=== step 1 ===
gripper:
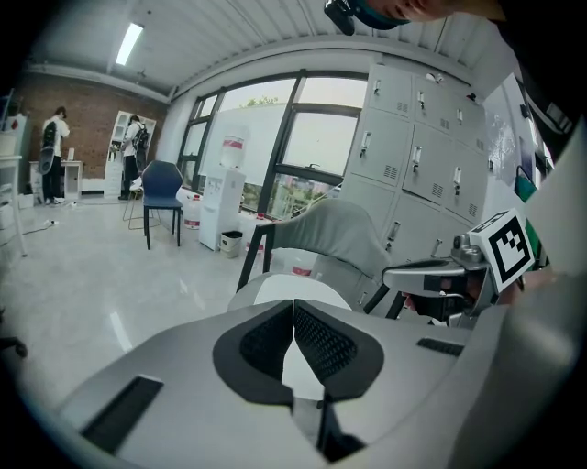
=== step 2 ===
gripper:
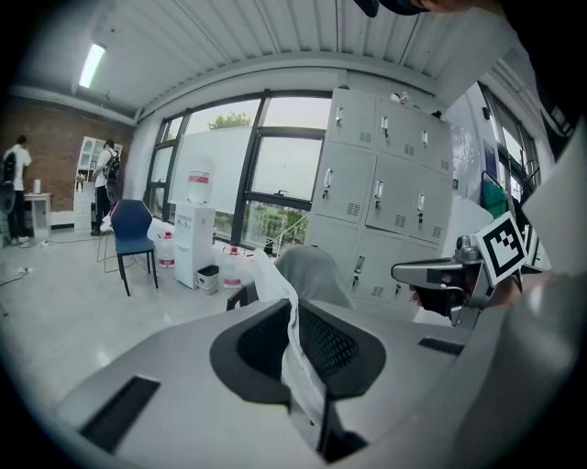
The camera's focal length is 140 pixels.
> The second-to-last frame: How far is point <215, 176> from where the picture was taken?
About 1.23 meters from the camera.
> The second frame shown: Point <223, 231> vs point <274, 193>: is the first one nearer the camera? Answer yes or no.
No
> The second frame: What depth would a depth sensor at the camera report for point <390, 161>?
The depth is 0.69 meters.
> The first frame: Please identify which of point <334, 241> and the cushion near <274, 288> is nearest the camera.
The cushion near <274, 288> is nearer.
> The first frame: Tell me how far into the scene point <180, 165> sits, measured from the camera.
The depth is 2.65 meters.
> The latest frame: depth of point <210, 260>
Approximately 1.46 meters.
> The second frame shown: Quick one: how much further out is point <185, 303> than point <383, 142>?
That's about 0.34 meters.
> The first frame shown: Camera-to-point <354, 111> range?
I'd say 1.24 meters.
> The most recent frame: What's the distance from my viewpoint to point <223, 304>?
Somewhere near 1.18 meters.
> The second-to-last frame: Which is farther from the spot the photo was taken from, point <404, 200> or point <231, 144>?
Point <231, 144> is further away.
